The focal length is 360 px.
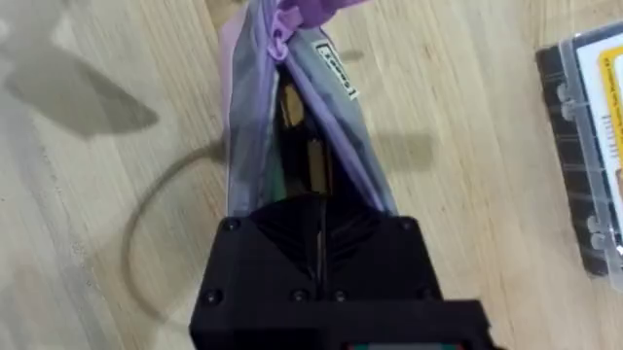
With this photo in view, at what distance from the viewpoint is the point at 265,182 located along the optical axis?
176mm

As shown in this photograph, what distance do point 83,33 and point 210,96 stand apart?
94 mm

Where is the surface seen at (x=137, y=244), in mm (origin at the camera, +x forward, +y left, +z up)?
(259, 130, -55)

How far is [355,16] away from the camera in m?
0.262

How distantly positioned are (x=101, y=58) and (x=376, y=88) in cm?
19.6

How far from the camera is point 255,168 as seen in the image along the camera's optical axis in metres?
0.174

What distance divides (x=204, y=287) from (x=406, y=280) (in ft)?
0.248

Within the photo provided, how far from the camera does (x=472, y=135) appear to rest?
0.278 m

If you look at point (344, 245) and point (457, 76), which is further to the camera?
point (457, 76)

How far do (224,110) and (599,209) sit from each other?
0.936ft

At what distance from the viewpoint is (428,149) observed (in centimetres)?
27.5

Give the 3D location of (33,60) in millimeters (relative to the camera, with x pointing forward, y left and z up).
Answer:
(242, 192, 74)

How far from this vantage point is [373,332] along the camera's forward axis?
0.362 feet

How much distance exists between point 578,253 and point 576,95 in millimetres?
134

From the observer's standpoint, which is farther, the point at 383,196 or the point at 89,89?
the point at 89,89

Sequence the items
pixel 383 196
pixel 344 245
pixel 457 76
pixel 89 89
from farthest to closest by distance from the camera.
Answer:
pixel 457 76
pixel 89 89
pixel 383 196
pixel 344 245

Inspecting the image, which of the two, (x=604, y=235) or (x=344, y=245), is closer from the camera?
(x=344, y=245)

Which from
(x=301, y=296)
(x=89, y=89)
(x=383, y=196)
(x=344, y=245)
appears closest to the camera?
(x=301, y=296)

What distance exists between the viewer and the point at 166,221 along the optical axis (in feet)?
0.852

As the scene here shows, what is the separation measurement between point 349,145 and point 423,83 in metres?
0.118

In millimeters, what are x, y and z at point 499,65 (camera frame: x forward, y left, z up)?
(276, -143, 81)

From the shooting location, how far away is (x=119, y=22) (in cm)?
24.6

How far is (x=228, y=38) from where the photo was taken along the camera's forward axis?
23.3 cm
